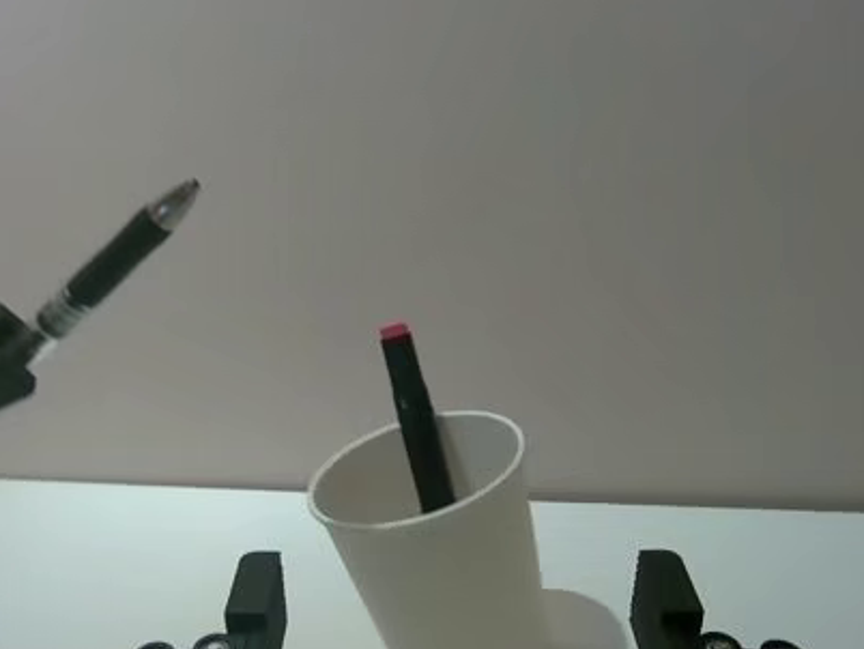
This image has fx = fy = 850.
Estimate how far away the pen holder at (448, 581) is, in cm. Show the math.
Real size ≈ 7.2 cm
Opposite edges: (370, 615), (532, 526)
Size in the image = sqrt((532 - 370)^2 + (615 - 526)^2) = 185 px
Depth = focal length * real size / size in the image = 850 * 7.2 / 185 = 33.1 cm
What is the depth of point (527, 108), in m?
0.398
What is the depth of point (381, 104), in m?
0.435
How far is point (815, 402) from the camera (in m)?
0.398
